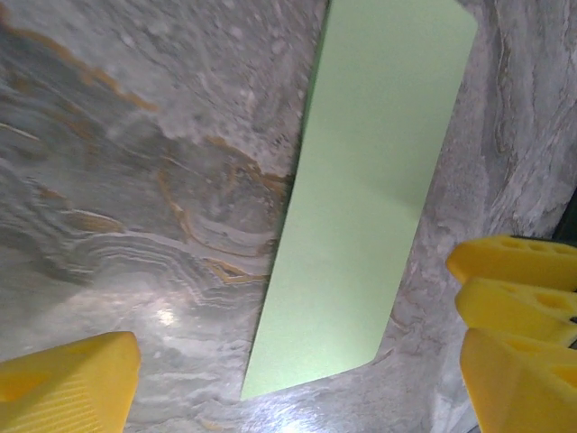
pointing line of jaws within 50mm of the pale green paper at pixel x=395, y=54
Reply YES or NO.

NO

How far back from the lens is the pale green paper?

About 150mm

